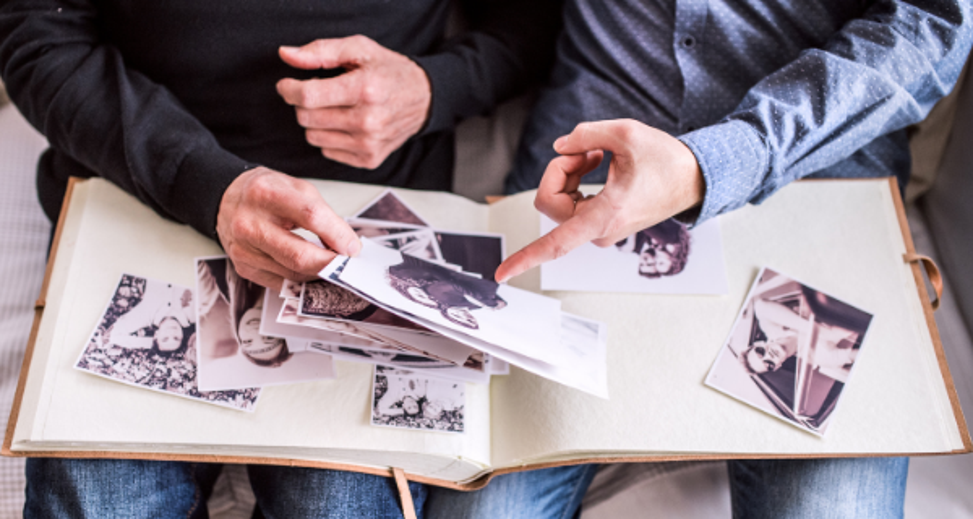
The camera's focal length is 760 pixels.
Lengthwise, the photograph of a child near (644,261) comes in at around 15 cm.
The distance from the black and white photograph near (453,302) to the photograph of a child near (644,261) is 18 cm.
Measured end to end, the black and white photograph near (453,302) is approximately 16 cm.
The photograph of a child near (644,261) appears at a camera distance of 62 cm.
